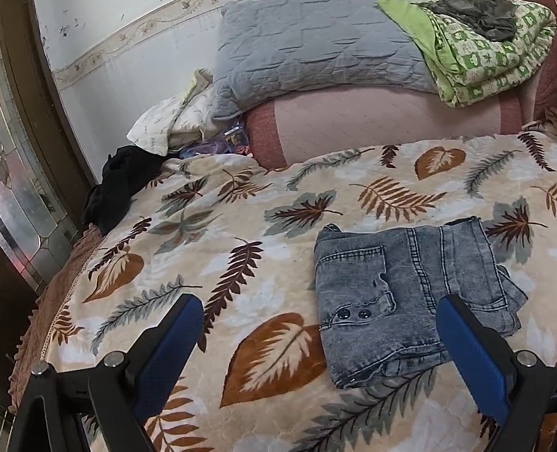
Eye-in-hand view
Input: Is the camera more than 50 centimetres away from the surface at [347, 132]? Answer yes or no.
Output: yes
Input: Distance from the surface at [175, 432] to the folded pants at [408, 293]? A rough figure will do.
Output: 33 centimetres
Input: From the camera, how far is the folded pants at [408, 293]? A rough figure will do.
Output: 30 centimetres
Input: How far is the surface at [175, 432] from where the picture was taken? A rough figure will do.
Output: 28 centimetres
Input: How far would I have to move to get from the surface at [179, 185] to the surface at [218, 193] in a straight line? A rough figure will do.
Output: 17 centimetres
Input: Is the surface at [98, 249] further back in the scene than the surface at [155, 66]? Answer yes or no.
Output: no
Input: If you stretched a string from the surface at [347, 132] straight to the surface at [98, 249], how long would it be? A rough figure will do.
Output: 72 centimetres
Input: does the surface at [179, 185] sit further than 160 centimetres away from the lens
Answer yes or no.
Output: no
